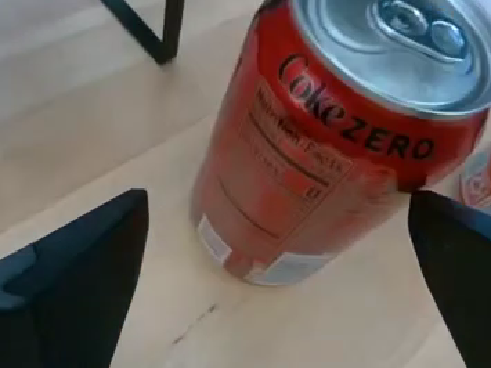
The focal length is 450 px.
How close are the fingertips to the red Coke Zero can seen at (345,112), distance-wise? Answer in a sentence.
The red Coke Zero can seen at (345,112) sits 32 millimeters from the gripper's fingertips.
